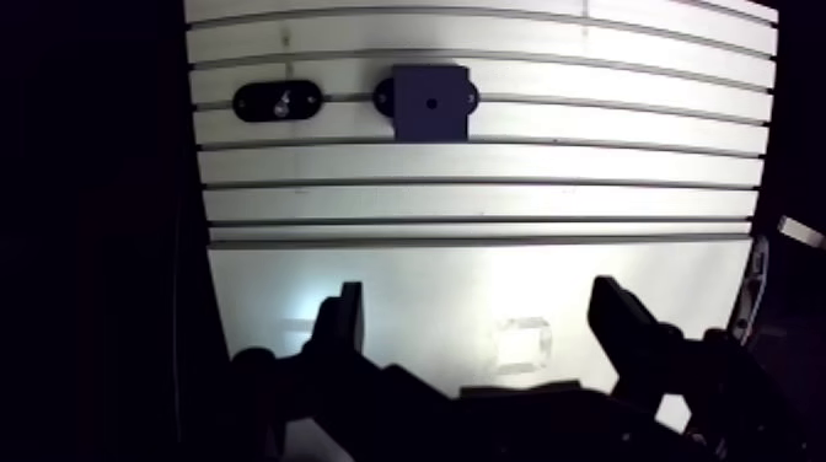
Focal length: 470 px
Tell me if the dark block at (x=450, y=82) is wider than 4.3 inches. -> No.
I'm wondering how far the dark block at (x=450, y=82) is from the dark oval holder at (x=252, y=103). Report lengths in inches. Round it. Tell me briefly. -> Estimated: 9 inches.
